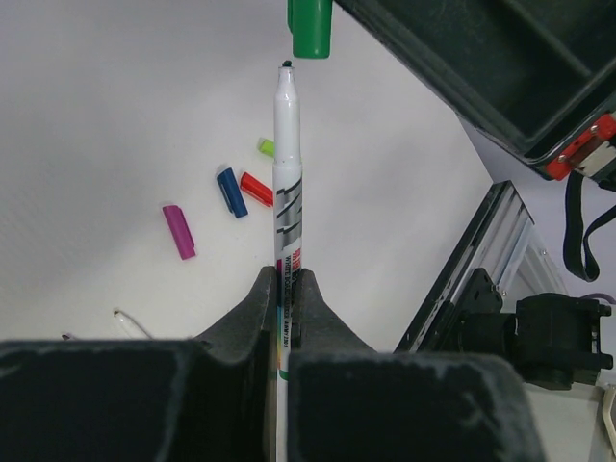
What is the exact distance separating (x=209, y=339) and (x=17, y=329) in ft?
0.680

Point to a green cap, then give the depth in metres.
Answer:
(310, 27), 0.103 metres

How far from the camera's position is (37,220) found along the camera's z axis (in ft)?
0.773

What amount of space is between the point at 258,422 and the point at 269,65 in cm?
36.0

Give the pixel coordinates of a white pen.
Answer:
(287, 164)

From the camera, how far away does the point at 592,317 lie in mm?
364

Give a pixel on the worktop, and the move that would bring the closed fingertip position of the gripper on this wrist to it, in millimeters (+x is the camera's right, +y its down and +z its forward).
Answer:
(116,107), offset (-142, -112, 127)

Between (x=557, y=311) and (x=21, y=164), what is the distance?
1.533 ft

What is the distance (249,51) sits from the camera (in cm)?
35.5

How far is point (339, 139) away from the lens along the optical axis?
404mm

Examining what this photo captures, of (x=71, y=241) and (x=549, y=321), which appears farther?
(x=549, y=321)

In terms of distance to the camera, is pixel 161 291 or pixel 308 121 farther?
pixel 308 121

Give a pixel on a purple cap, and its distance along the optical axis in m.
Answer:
(178,232), 0.279 m

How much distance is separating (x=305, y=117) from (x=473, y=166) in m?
0.306

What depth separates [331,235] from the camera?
0.375 m

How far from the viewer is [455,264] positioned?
491 mm

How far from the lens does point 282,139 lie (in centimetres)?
11.6

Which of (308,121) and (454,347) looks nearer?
(308,121)

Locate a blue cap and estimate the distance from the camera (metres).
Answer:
(232, 191), 0.310 metres

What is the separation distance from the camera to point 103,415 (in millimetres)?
30

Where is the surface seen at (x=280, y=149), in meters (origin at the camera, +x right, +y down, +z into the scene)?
(-0.008, -0.026, 0.117)

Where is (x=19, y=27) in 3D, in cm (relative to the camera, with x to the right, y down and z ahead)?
(-19.1, -13.7, 24.9)
